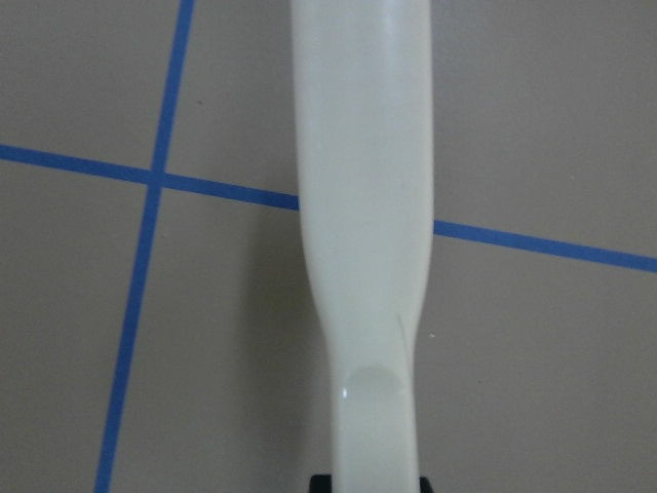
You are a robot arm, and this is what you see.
1. Say the depth of the spot at pixel (130, 209).
Roughly 32.6 centimeters
2. Give an estimate of the distance between the spot at pixel (130, 209) and the spot at pixel (320, 339).
Roughly 15.9 centimeters
3. What is the distance between the camera and the spot at pixel (530, 102)?
Roughly 33.2 centimeters
4. The spot at pixel (419, 194) and the spot at pixel (550, 140): which is further from the camera?
The spot at pixel (550, 140)
5. Between the spot at pixel (419, 194) and the spot at pixel (550, 140), what's the distance?
Roughly 22.3 centimeters
6. How far away from the viewer does the spot at pixel (416, 177) sit?
Roughly 15.6 centimeters
7. At what distance from the camera does the spot at pixel (320, 339) appear?
Roughly 32.9 centimeters
